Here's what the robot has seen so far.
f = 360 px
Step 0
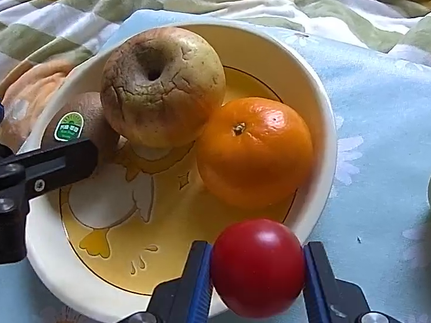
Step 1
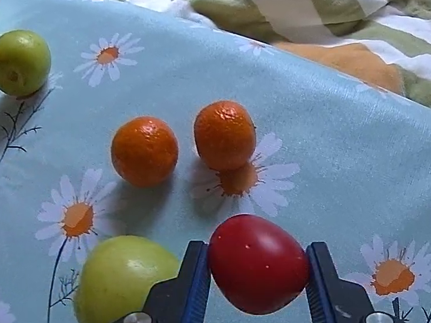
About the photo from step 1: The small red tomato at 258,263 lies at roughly 0.102 m from the camera.
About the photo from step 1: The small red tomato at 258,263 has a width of 0.034 m.
